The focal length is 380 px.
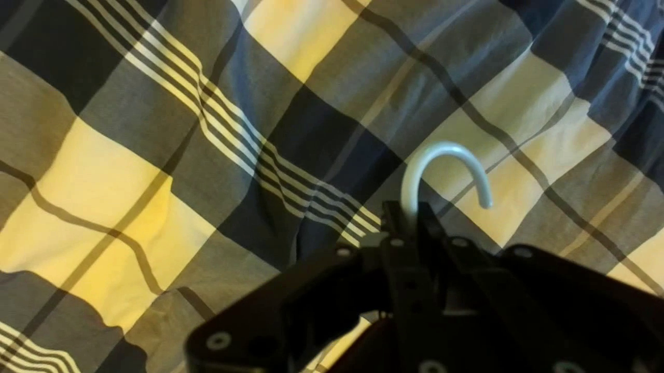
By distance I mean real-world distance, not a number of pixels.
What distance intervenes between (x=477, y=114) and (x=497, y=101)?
0.02 meters

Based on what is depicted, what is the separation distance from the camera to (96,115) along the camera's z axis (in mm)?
305

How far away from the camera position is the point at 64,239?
13.28 inches

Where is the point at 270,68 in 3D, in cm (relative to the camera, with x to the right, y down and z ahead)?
(-5.5, -10.2, 32.3)

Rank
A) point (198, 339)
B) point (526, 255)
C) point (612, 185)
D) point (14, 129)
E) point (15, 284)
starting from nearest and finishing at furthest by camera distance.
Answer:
point (198, 339) → point (526, 255) → point (14, 129) → point (15, 284) → point (612, 185)

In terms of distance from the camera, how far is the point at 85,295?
0.36 metres

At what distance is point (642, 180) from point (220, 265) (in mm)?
445

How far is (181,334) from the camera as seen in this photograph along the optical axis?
13.62 inches

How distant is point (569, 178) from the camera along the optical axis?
1.312 feet

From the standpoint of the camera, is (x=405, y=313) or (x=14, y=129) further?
(x=14, y=129)

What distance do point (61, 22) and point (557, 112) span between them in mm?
423

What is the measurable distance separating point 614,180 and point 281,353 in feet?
1.47

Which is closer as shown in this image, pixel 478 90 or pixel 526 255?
pixel 526 255

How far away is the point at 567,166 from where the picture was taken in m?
0.39

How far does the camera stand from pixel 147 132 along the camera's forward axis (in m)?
0.32

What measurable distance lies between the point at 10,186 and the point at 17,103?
7.1cm

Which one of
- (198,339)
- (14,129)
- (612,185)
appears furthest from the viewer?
(612,185)

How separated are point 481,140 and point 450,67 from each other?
7.7cm

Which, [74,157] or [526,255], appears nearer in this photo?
[526,255]

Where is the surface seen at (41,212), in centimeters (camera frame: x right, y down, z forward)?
(-25.0, 2.1, 32.5)

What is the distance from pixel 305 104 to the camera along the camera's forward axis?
13.04 inches

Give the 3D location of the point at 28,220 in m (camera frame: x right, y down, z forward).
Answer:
(-0.262, 0.028, 0.327)

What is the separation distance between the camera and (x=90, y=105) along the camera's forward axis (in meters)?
0.30
